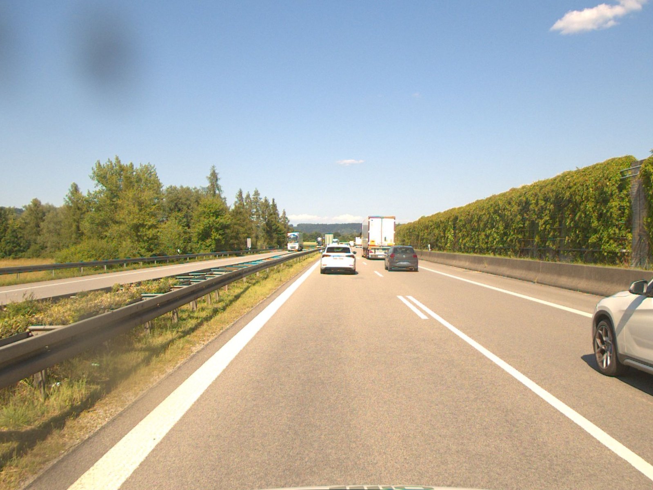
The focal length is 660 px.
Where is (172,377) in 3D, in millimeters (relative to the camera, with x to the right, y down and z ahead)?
(-1734, 1423, 7466)

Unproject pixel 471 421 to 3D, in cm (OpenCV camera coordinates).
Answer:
(125, 144, 563)

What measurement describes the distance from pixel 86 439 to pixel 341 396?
2.44 metres

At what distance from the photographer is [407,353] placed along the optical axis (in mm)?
9059

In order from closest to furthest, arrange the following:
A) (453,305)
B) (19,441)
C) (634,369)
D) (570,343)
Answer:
(19,441) < (634,369) < (570,343) < (453,305)

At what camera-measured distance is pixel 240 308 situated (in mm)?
14712

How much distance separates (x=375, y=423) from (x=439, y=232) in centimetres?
6256

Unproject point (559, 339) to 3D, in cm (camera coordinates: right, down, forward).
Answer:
(375, 144, 1049)

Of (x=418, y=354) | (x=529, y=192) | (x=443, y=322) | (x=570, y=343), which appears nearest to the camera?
(x=418, y=354)

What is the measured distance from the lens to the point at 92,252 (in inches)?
1904

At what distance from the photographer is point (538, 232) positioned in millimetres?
33998

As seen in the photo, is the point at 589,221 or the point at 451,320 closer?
the point at 451,320

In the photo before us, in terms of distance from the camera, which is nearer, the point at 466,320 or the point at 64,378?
the point at 64,378

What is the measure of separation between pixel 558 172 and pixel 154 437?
95.0ft

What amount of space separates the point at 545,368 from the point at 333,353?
110 inches

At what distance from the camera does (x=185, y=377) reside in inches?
290

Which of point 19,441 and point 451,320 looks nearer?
point 19,441

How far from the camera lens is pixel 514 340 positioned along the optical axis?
33.6 feet

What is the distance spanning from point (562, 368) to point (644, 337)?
1.27 m

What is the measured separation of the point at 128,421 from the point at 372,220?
5760cm

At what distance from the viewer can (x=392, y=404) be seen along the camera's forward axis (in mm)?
6208

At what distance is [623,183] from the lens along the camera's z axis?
78.0 ft

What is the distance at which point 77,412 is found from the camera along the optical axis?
5.82 m
